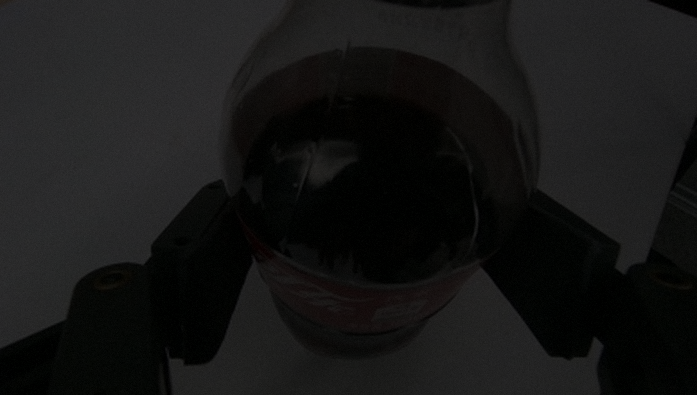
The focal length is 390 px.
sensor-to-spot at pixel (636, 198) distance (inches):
9.5
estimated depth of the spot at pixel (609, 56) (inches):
12.1
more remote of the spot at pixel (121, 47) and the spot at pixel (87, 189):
spot at pixel (121, 47)
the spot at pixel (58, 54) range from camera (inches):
11.2
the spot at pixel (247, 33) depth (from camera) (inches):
12.2
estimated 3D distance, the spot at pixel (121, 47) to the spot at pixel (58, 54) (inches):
1.8
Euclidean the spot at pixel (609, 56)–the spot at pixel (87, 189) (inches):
15.1
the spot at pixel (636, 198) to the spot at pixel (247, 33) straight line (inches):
11.7
